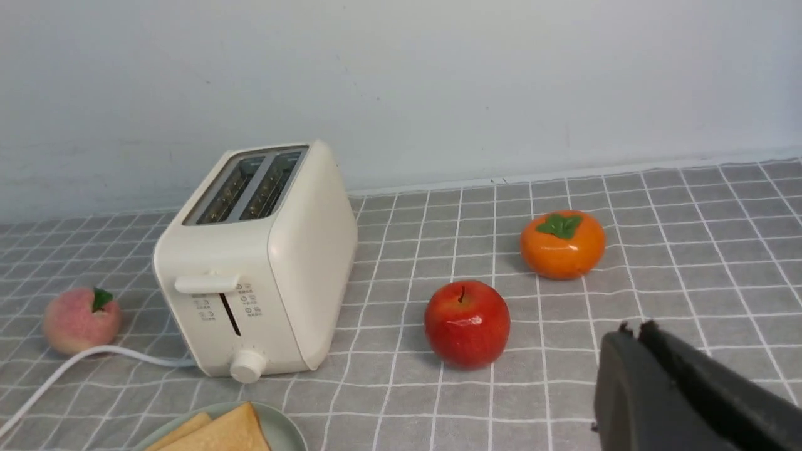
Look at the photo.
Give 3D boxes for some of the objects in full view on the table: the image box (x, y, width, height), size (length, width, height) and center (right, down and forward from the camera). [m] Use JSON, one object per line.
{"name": "red apple", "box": [424, 280, 87, 90], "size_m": [0.078, 0.057, 0.070], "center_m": [0.064, 0.103, 0.533]}

